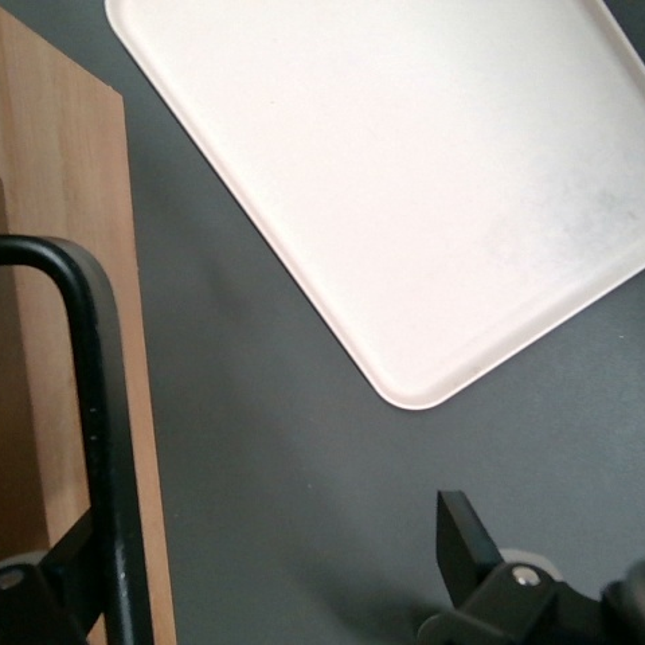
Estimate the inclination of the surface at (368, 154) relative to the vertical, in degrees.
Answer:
89°
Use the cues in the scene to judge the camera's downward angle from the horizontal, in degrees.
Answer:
81°
